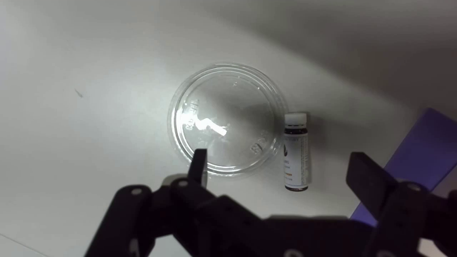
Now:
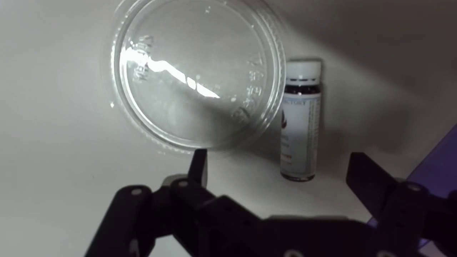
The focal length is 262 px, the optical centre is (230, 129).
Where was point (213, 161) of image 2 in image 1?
[238, 180]
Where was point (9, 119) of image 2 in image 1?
[97, 155]
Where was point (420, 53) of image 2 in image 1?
[367, 108]
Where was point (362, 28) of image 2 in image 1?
[330, 93]
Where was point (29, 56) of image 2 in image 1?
[117, 113]
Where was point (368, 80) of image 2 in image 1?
[337, 124]
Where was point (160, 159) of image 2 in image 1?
hidden
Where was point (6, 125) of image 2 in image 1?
[94, 159]
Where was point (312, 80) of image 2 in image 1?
[302, 125]
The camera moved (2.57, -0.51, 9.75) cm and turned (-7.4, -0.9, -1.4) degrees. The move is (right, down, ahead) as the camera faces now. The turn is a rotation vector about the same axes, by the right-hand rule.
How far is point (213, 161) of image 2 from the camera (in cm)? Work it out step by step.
Match in image 1: (238, 180)
Lens distortion: small
With the camera's turn undone = (238, 180) rotated by (7.4, 0.9, 1.4) degrees = (241, 146)
Disparity in x = 241 − 213 = 28 px
Pixels from centre = 241 − 230 = 11 px
Depth = (focal length × move right − pixels from centre × move ahead) / disparity = (262 × 2.57 − 11 × 9.75) / 28 = (673.34 − 107.25) / 28 = 566.09 / 28 = 20.2 cm
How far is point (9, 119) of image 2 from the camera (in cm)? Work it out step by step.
Match in image 1: (97, 155)
Lens distortion: small
With the camera's turn undone = (97, 155) rotated by (7.4, 0.9, 1.4) degrees = (102, 118)
Disparity in x = 102 − 9 = 93 px
Pixels from centre = 102 − 230 = -128 px
Depth = (focal length × move right − pixels from centre × move ahead) / disparity = (262 × 2.57 − (-128) × 9.75) / 93 = (673.34 − (-1248)) / 93 = 1921.34 / 93 = 20.7 cm
